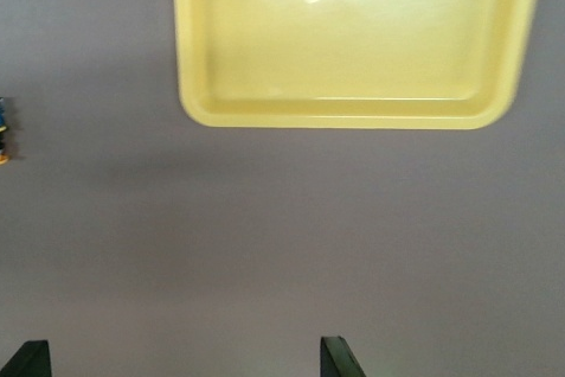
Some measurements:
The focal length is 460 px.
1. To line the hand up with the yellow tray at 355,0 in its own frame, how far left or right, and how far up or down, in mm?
right: 153 millimeters; up: 203 millimeters
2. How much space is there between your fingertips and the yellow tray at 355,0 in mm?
404 millimeters
